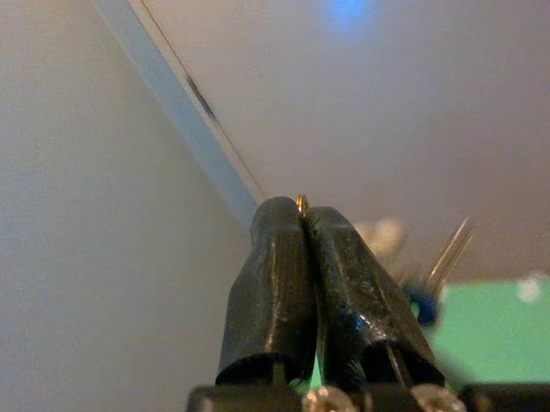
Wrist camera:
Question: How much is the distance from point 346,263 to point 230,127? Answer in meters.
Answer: 0.879 meters

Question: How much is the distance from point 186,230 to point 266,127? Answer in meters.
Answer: 0.328 meters

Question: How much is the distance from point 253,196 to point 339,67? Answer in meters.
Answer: 0.407 meters

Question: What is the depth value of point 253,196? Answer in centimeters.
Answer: 96.4 centimeters

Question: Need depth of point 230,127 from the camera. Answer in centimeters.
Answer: 91.0 centimeters

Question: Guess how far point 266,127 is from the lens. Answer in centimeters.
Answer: 86.4 centimeters

